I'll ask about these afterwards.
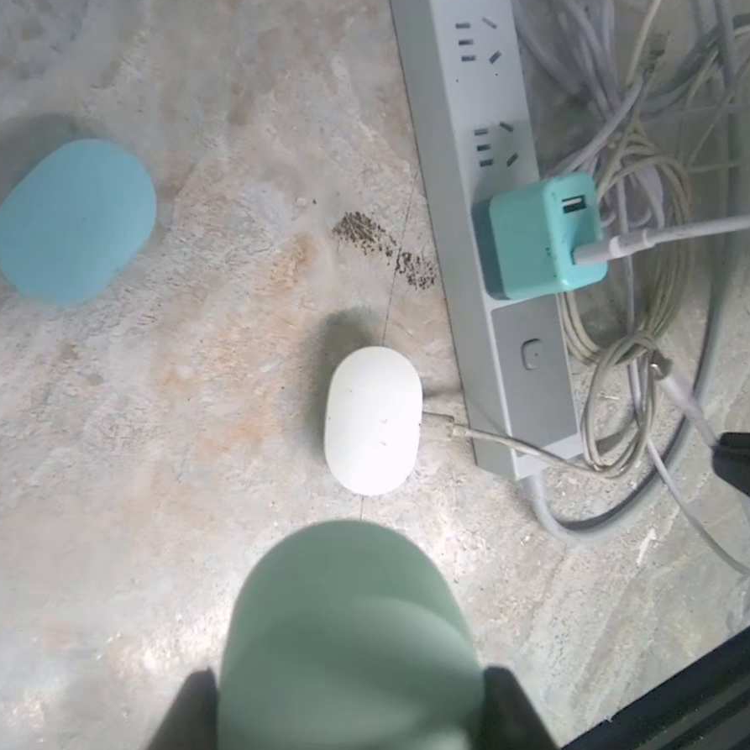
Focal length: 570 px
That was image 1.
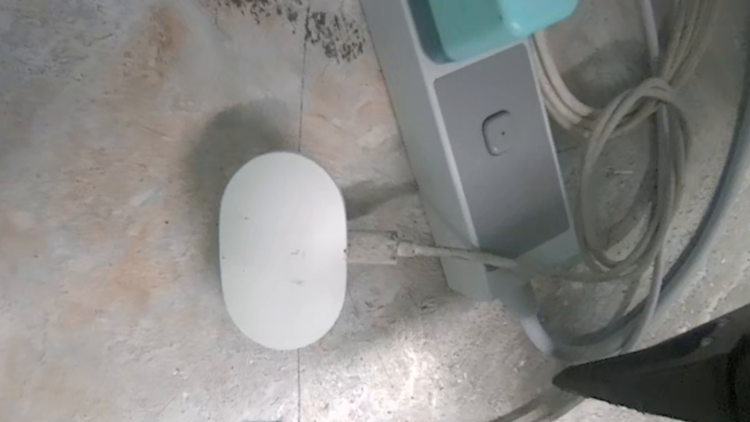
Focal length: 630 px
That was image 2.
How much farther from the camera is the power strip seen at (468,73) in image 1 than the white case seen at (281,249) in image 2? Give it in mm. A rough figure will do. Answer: 51 millimetres
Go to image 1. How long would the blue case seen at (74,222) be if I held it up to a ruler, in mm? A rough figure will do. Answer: 59 millimetres
